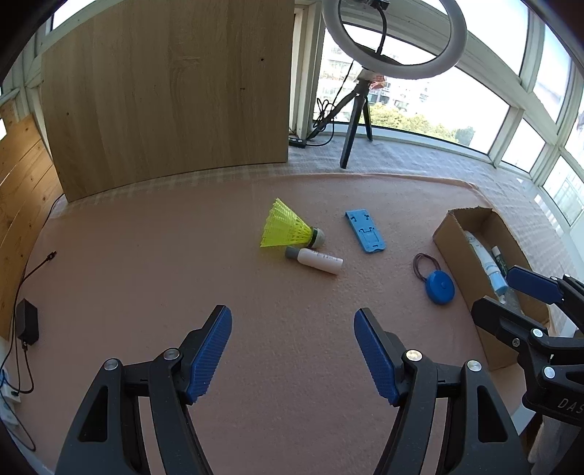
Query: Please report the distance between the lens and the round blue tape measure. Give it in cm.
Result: Approximately 26.0 centimetres
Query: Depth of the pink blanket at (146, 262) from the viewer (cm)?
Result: Approximately 26.6 centimetres
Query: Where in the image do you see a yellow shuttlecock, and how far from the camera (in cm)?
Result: (286, 230), 26.5 centimetres
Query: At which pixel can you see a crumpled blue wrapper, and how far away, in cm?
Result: I can't find the crumpled blue wrapper in this picture.
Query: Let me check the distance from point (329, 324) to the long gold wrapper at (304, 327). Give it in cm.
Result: I can't see the long gold wrapper here.
